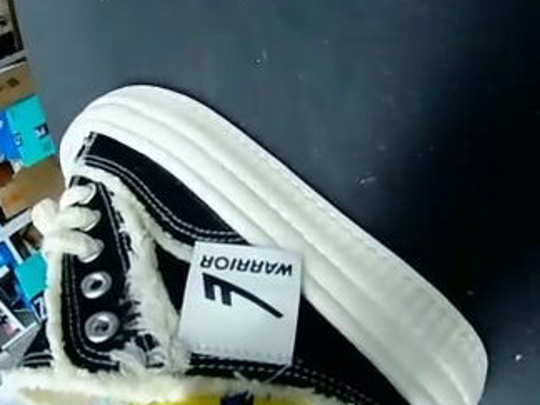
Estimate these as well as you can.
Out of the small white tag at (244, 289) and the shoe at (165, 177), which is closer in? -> The small white tag, I think.
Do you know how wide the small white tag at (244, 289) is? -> Maybe 3.3 cm.
